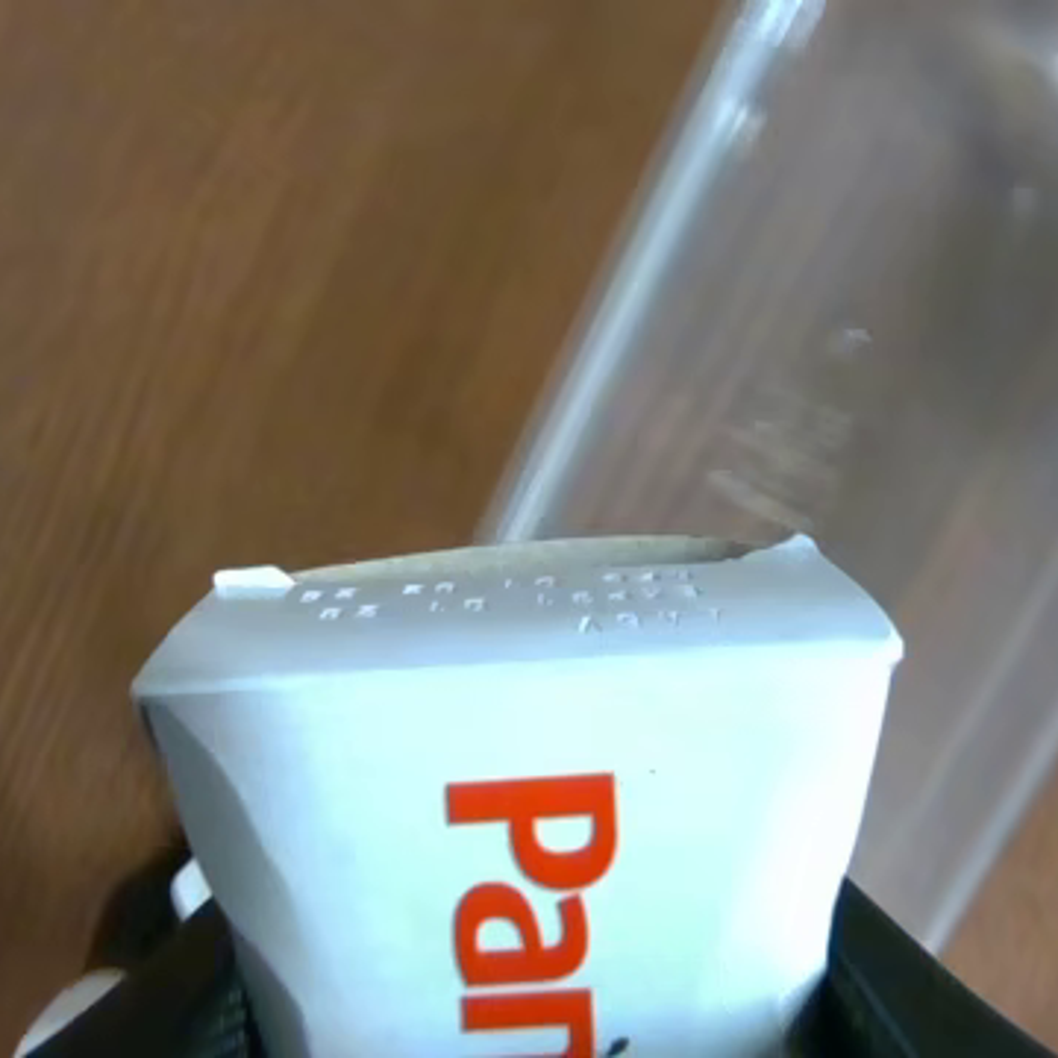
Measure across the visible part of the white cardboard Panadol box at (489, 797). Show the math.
Actual span ≈ 4.9 cm
Opposite edges: (177, 797), (862, 797)
Span in the image = 862 - 177 = 685 px
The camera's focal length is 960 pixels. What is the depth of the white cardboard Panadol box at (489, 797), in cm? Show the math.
Distance from the camera = focal length × actual span / span in the image = 960 × 4.9 / 685 = 6.9 cm
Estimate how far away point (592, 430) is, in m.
0.305
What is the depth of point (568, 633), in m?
0.067
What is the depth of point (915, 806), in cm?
31.0
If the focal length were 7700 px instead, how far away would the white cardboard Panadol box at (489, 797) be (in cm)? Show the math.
Distance from the camera = focal length × actual span / span in the image = 7700 × 4.9 / 685 = 55.1 cm
